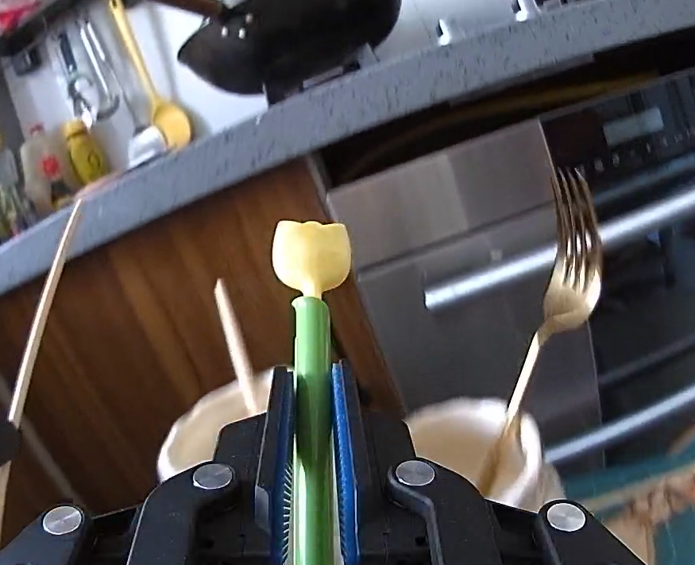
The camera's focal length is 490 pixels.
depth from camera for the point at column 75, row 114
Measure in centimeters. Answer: 89.2
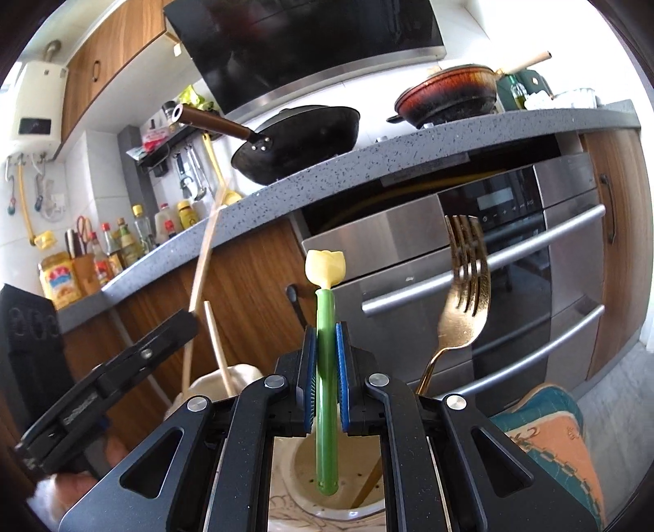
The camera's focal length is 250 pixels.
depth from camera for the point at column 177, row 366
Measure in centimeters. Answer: 43.3
